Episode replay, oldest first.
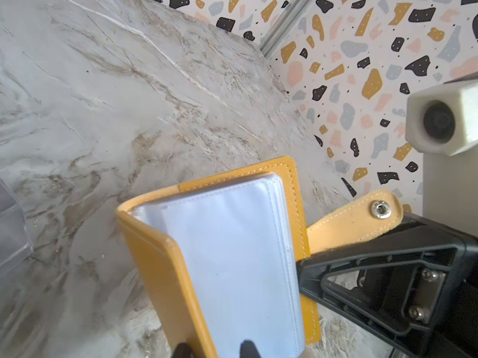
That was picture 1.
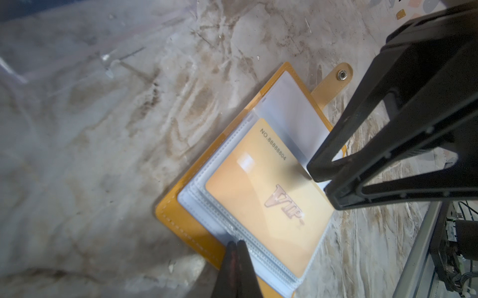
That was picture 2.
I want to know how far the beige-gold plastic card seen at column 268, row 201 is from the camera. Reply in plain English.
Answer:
In camera coordinates, the beige-gold plastic card seen at column 268, row 201 has a depth of 0.102 m.
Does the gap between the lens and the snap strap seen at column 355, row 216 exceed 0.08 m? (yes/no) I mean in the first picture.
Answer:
yes
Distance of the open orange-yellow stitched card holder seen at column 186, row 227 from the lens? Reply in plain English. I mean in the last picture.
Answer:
The open orange-yellow stitched card holder seen at column 186, row 227 appears at a camera distance of 0.087 m.
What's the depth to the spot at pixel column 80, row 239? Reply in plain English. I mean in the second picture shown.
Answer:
Looking through the camera, the spot at pixel column 80, row 239 is about 0.069 m away.
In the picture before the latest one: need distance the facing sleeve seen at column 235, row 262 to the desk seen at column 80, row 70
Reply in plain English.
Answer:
The distance from the facing sleeve seen at column 235, row 262 to the desk seen at column 80, row 70 is 0.320 m.
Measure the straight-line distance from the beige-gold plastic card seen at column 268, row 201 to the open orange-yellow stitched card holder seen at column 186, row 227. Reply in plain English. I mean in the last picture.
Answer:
Measured in 3D, the distance from the beige-gold plastic card seen at column 268, row 201 to the open orange-yellow stitched card holder seen at column 186, row 227 is 0.049 m.
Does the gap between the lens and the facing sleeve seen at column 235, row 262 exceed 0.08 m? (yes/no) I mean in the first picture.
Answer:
yes
